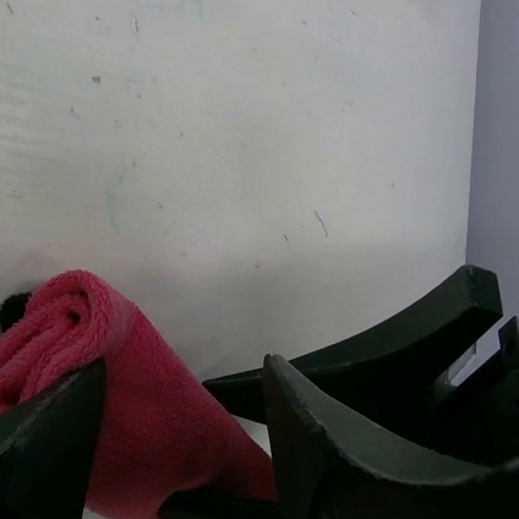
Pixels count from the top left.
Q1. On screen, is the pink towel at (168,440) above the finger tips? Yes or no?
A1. No

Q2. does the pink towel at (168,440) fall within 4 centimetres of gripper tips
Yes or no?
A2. Yes

